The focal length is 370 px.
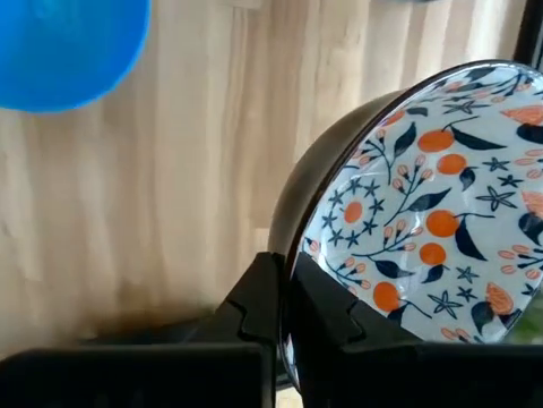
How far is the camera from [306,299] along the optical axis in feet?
0.250

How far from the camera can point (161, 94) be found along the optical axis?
25.1cm

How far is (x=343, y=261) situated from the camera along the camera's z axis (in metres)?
0.157

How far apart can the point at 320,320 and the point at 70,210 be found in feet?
0.765

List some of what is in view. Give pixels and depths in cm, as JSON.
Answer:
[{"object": "floral bowl", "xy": [447, 198], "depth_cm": 16.5}]

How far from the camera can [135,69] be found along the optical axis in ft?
0.785

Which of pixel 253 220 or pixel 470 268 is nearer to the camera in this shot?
pixel 470 268

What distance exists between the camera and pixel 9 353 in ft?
0.838

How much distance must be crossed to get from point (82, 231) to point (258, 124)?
0.506 feet

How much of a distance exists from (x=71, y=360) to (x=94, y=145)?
23.7 cm

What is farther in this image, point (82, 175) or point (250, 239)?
point (250, 239)

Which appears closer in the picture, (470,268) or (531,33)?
(470,268)

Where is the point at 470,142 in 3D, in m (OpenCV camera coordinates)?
(0.080, -0.025, 0.152)

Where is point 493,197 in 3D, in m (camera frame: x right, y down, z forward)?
(0.094, -0.003, 0.160)

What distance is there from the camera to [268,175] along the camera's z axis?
12.10 inches

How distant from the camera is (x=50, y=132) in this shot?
22.7cm

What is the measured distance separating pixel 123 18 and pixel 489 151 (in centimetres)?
20.1

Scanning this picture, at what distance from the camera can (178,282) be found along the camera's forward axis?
30.0 cm
